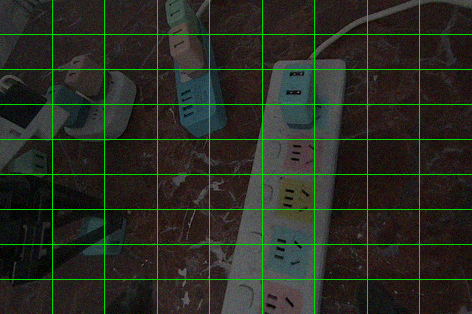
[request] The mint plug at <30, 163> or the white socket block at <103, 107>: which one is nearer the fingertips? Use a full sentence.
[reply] The jaws are nearer to one of the mint plug at <30, 163> and the white socket block at <103, 107>, namely the white socket block.
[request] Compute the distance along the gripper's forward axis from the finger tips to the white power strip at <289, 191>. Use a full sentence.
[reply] Only counting the approach direction, the white power strip at <289, 191> is forward of the fingertip plane by 12.8cm.
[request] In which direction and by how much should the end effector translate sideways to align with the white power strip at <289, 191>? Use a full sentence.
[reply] The side-to-side move that centers the gripper on the white power strip at <289, 191> is 3.8cm right.
